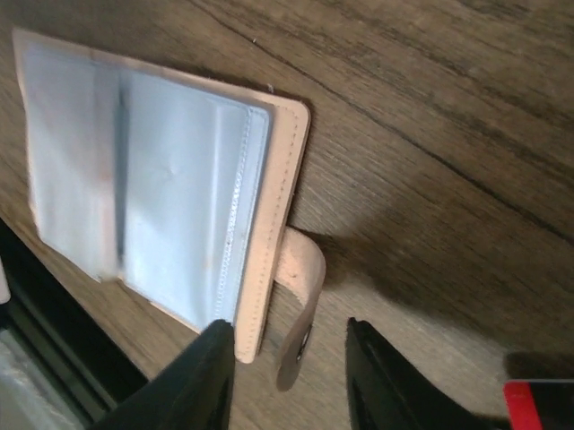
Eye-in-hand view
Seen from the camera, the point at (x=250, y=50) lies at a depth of 111 mm.
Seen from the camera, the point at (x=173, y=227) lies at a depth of 138 mm.
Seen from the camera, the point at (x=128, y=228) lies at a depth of 150 mm.
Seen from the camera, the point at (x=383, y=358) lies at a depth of 70 mm.
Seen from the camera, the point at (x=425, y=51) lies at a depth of 87 mm.
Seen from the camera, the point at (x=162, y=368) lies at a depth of 182 mm.
